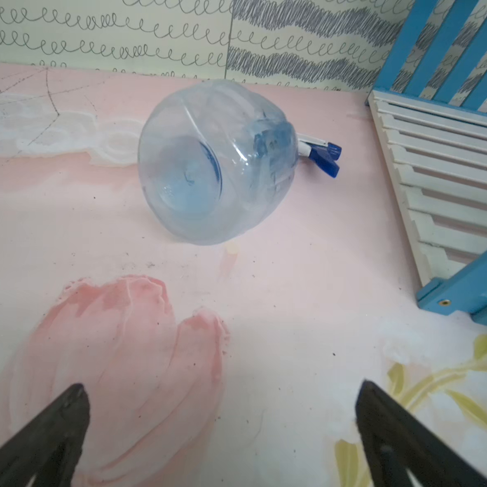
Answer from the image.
**what depth is the light-blue bottle at pixel <217, 139> at
[centimeters] No need to be exact.**
14

**Gripper aimed at the light-blue bottle at pixel <217, 139>, within 4 centimeters? (Y/N)**
N

